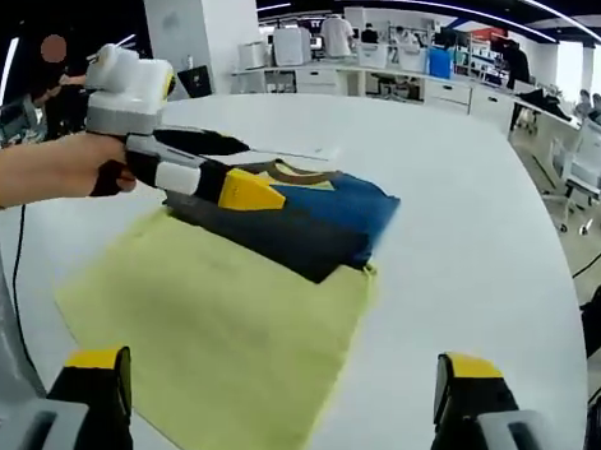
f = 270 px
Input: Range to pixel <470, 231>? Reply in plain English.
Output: I'd estimate 32.2 centimeters.
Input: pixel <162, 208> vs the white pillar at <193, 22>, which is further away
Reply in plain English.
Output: The white pillar at <193, 22> is farther.
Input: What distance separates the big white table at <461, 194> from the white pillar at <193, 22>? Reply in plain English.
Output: ~298.7 centimeters
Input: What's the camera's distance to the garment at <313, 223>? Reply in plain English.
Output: Somewhere near 34.0 centimeters.
